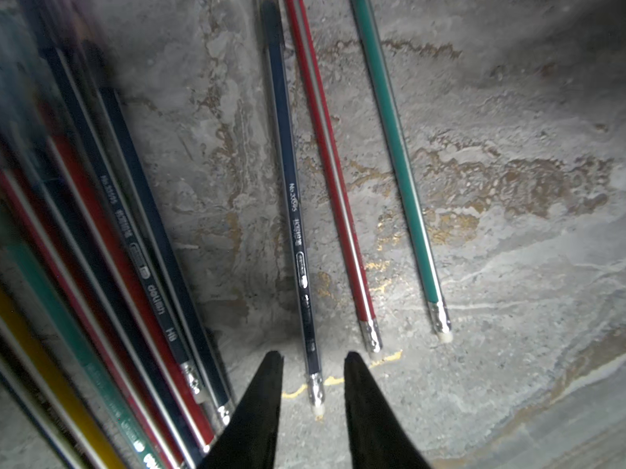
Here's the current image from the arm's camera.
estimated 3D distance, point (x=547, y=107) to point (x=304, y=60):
0.118 m
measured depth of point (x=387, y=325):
0.128 m
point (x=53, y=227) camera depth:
0.110 m
